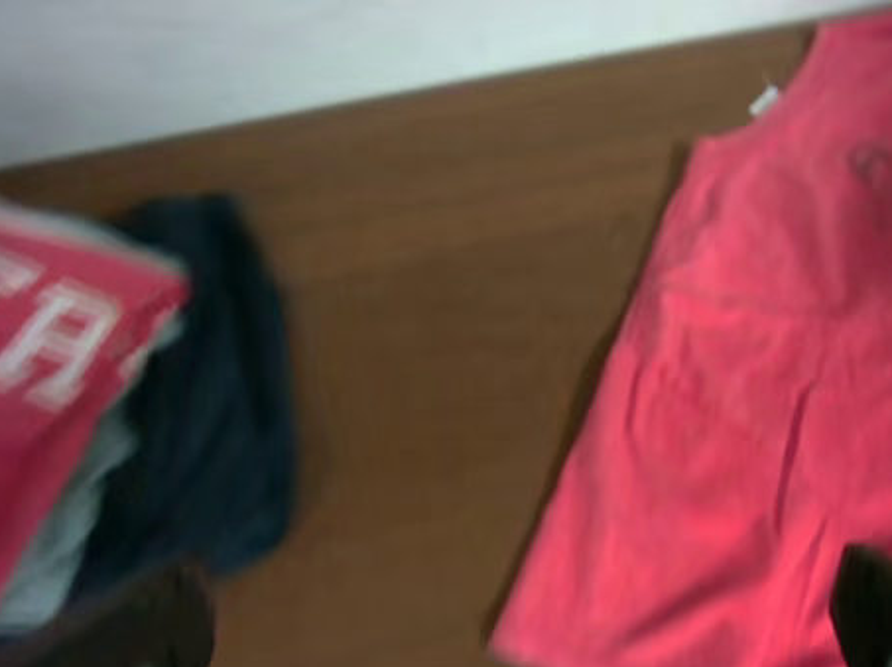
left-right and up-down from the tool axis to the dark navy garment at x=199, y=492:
Left by 6.8 inches, down by 5.5 inches.
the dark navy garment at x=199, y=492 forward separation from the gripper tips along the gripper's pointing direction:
7.7 inches.
